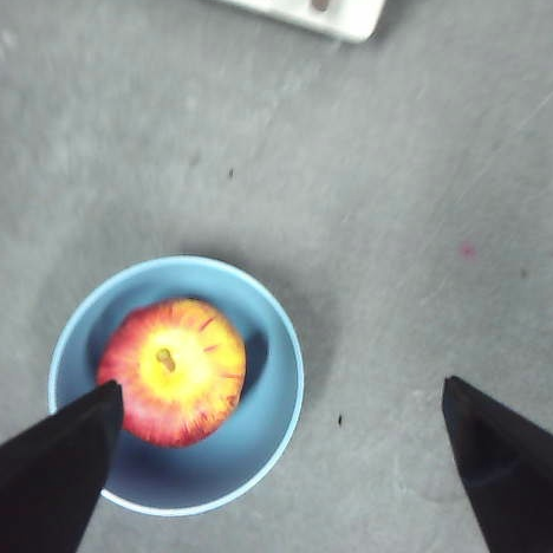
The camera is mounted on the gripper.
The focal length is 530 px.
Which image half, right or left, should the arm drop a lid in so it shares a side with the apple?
left
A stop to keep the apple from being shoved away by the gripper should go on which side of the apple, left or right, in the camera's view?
left
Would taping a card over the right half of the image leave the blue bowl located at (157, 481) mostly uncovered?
yes
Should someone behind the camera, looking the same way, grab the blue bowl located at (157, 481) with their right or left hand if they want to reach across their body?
right
